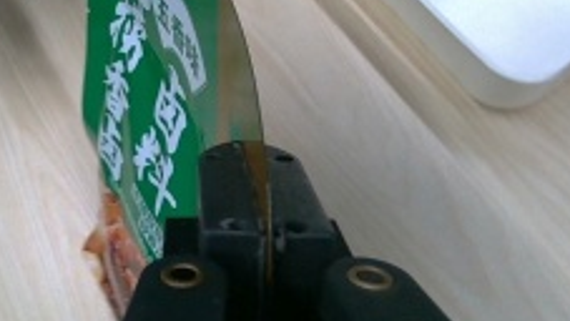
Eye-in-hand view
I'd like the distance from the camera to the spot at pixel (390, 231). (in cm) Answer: 29.4 centimeters.
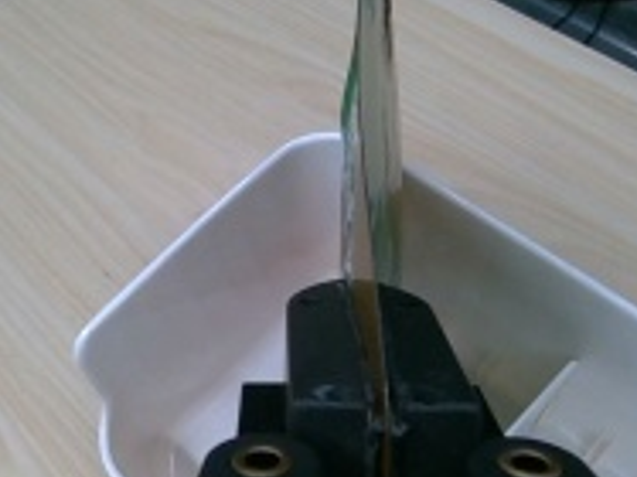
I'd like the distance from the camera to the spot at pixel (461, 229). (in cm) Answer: 25.2 centimeters.
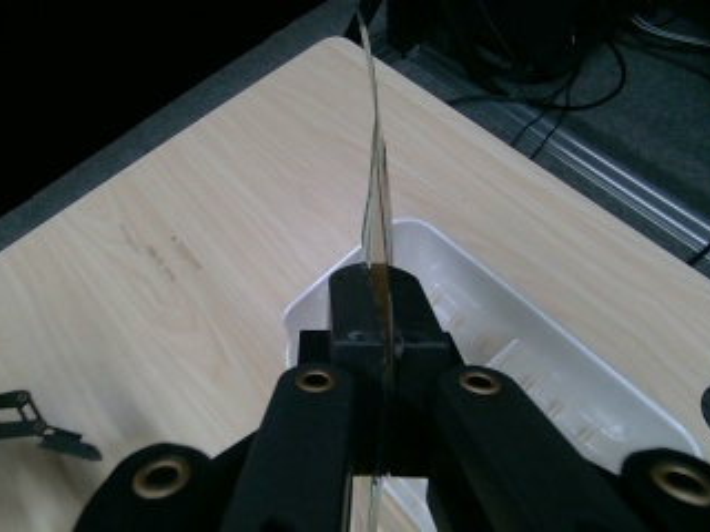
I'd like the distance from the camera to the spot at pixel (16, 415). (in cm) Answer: 37.5 centimeters.
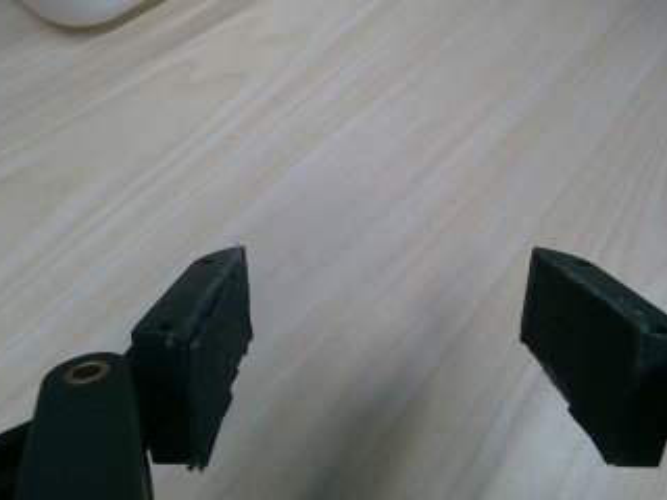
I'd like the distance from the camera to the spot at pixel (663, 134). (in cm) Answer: 18.5 centimeters.
